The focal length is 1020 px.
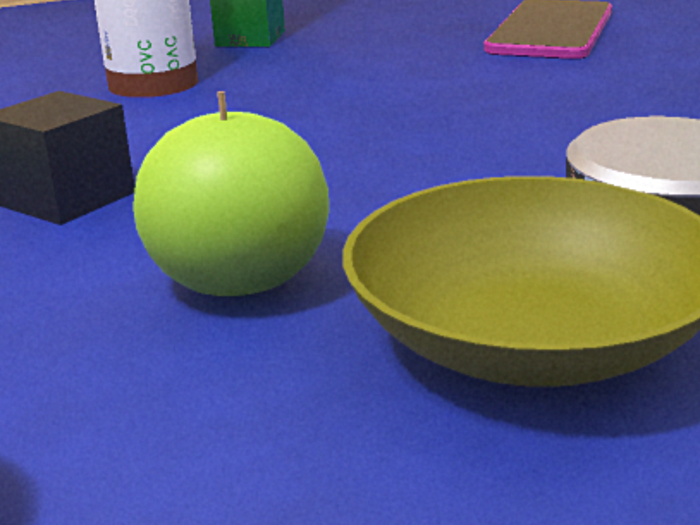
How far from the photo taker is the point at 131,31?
605 millimetres

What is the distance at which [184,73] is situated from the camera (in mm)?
628

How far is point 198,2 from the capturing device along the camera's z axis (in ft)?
2.832

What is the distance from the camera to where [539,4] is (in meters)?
0.775

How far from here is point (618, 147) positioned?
1.348 feet

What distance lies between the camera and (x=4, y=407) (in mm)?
330

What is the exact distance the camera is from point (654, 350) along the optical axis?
0.941 feet

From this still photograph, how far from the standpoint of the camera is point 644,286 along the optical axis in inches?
14.04

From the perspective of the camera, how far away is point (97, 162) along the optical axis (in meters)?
0.463
